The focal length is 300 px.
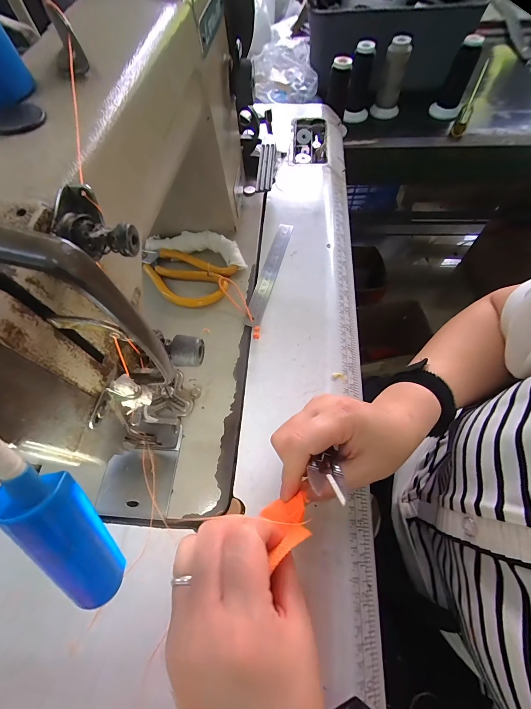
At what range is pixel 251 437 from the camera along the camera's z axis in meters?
0.28

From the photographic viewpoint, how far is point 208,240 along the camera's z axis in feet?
1.25

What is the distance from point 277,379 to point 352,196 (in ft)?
4.60

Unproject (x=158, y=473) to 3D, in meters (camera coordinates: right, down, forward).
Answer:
(-0.097, 0.108, 0.269)

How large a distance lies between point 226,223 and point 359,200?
4.263ft

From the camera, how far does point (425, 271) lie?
130.1 cm

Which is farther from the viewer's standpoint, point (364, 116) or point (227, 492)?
point (364, 116)

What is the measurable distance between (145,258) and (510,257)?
1386mm

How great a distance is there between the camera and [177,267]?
37.5cm

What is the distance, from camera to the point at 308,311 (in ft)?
1.14

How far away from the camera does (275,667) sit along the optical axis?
0.13 metres

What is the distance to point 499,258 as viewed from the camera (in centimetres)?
118.4

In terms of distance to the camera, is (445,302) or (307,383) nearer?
(307,383)

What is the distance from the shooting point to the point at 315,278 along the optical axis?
1.216 ft

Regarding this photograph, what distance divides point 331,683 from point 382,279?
1.26 metres

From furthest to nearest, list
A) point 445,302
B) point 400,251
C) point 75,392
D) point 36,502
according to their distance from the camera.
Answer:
point 400,251 > point 445,302 > point 75,392 > point 36,502

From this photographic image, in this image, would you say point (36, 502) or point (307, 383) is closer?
point (36, 502)

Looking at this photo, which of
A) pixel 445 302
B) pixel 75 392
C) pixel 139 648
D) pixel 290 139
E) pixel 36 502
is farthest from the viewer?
pixel 445 302

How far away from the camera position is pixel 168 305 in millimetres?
350

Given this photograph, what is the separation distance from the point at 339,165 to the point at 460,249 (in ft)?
4.97

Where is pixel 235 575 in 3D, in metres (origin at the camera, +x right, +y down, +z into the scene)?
(-0.014, 0.101, 0.136)

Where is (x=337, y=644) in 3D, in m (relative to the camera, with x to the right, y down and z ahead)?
(0.052, 0.207, 0.214)

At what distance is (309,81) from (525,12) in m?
0.79
